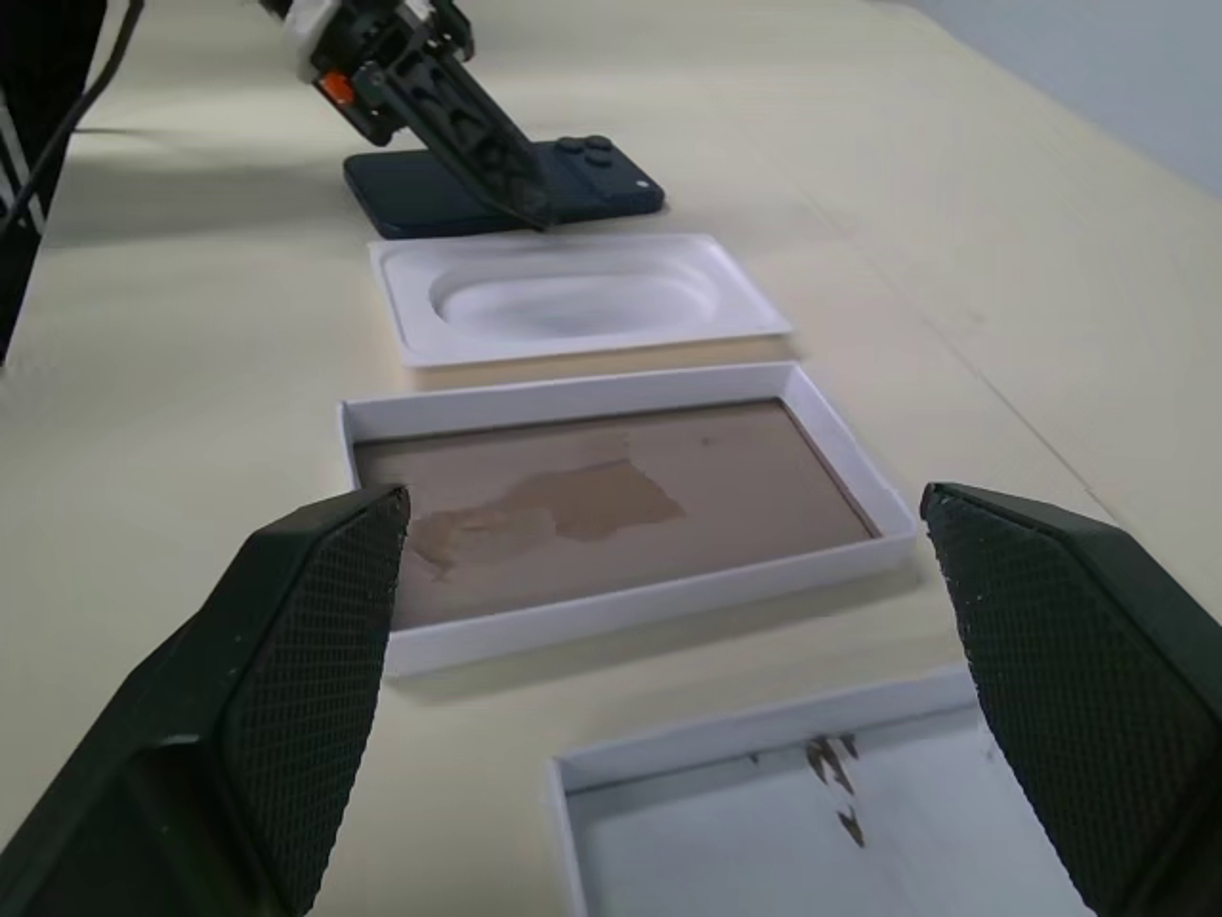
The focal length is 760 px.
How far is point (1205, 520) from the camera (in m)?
0.294
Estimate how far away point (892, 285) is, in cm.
39.4
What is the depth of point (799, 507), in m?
0.271
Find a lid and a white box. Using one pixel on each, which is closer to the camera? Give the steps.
Lid: at (506, 297), depth ≈ 33.9 cm
White box: at (569, 400), depth ≈ 28.3 cm
Depths: 28.3 < 33.9
Closer to the camera: white box
